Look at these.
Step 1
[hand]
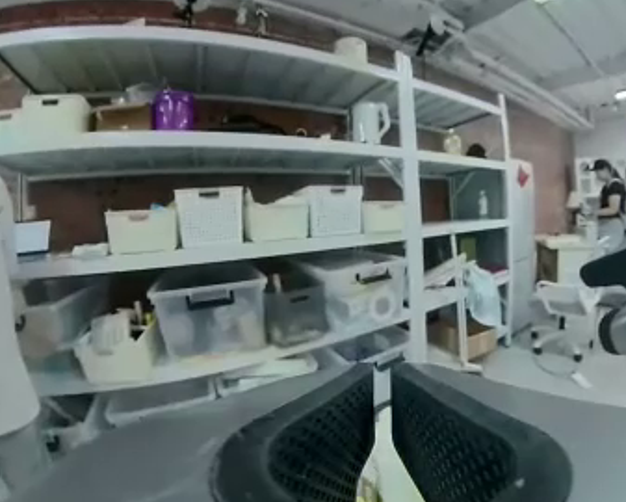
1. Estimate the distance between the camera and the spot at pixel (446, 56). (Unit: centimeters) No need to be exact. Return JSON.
{"result_cm": 197}
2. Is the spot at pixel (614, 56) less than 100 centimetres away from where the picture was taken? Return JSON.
{"result": false}
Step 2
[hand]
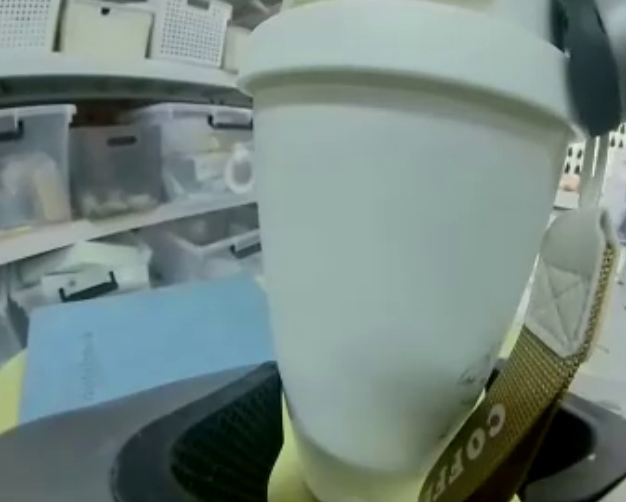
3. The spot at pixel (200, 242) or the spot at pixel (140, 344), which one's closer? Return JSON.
{"result": "spot at pixel (140, 344)"}
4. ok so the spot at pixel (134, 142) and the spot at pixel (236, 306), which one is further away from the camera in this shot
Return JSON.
{"result": "spot at pixel (134, 142)"}
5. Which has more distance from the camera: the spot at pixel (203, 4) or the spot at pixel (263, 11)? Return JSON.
{"result": "spot at pixel (263, 11)"}
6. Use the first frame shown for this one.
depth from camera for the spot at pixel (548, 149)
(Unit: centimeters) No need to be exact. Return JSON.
{"result_cm": 319}
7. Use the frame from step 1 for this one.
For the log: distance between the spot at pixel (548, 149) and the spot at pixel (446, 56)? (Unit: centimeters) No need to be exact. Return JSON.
{"result_cm": 275}
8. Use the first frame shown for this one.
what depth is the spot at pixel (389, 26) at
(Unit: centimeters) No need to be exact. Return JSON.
{"result_cm": 176}
